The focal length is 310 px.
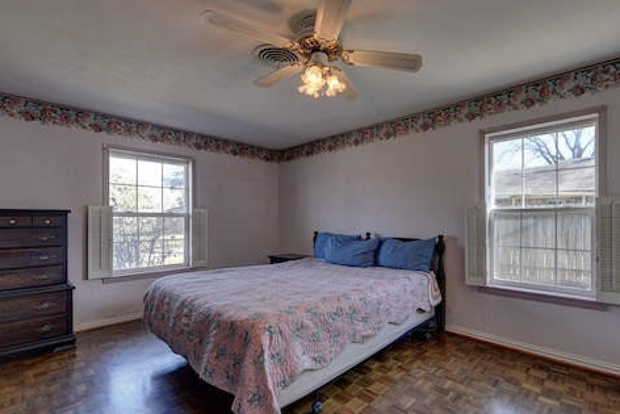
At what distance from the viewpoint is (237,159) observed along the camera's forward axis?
5.04 metres

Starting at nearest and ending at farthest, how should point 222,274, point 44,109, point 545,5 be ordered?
point 545,5
point 222,274
point 44,109

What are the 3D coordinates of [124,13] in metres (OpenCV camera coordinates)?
(-1.05, -1.12, 2.09)

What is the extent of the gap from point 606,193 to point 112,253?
16.1 feet

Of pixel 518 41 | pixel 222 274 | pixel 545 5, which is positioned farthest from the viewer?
pixel 222 274

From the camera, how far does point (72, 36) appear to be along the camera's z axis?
2.36m

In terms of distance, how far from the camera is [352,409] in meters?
1.95

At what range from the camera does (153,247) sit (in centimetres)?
435

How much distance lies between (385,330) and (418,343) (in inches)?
27.1

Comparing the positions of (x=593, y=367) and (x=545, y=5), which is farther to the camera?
(x=593, y=367)

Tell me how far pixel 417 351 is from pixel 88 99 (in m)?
4.03

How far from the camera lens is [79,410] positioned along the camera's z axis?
7.13ft

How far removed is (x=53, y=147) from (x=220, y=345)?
3182mm

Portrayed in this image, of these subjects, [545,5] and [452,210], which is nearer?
[545,5]

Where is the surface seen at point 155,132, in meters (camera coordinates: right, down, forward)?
(-1.87, -0.92, 4.34)

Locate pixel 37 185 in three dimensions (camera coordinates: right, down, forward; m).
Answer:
(-2.70, -0.19, 3.65)

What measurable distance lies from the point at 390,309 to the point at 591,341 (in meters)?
1.63

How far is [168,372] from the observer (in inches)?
104

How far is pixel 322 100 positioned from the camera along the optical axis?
331 cm

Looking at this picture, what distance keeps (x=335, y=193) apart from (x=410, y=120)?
1454mm

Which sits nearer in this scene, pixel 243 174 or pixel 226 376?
pixel 226 376

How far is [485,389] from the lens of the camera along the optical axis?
2.01 m

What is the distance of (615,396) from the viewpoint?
5.89 feet
